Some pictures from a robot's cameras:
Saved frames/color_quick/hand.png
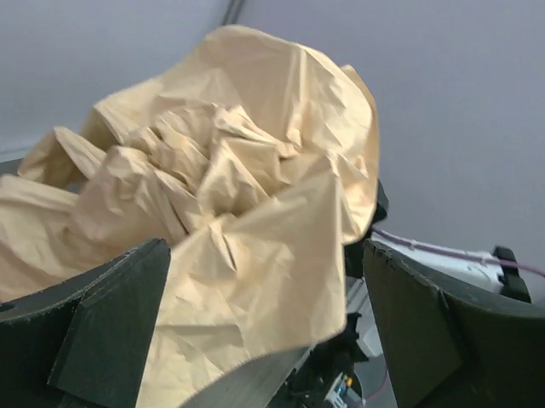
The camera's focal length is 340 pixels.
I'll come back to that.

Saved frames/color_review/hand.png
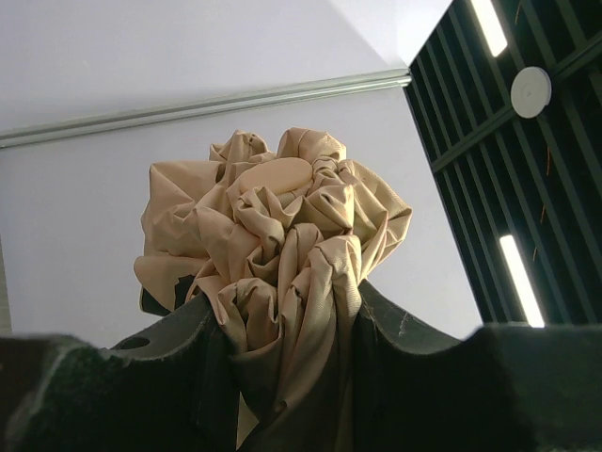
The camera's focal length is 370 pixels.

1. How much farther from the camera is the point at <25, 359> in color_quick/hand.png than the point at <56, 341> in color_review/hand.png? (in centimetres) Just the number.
2.8
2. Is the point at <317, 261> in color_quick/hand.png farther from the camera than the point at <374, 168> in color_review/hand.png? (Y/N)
N
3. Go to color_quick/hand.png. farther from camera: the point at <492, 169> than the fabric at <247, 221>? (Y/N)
Y
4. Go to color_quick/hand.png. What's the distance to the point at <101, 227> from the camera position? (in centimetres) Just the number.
28.3
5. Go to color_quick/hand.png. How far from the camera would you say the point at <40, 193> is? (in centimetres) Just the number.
30.3
